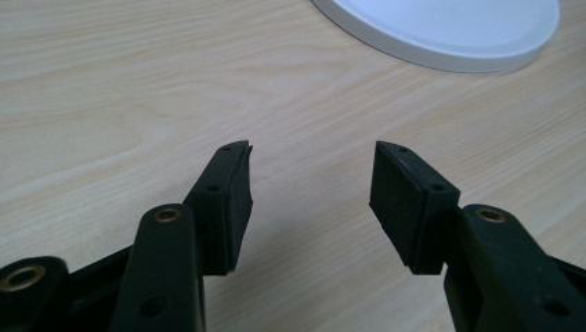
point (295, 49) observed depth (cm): 18.4
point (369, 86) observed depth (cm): 17.8
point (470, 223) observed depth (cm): 6.9
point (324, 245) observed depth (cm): 12.9
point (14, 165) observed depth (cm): 12.8
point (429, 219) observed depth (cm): 7.8
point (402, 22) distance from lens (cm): 19.4
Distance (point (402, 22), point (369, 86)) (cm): 5.6
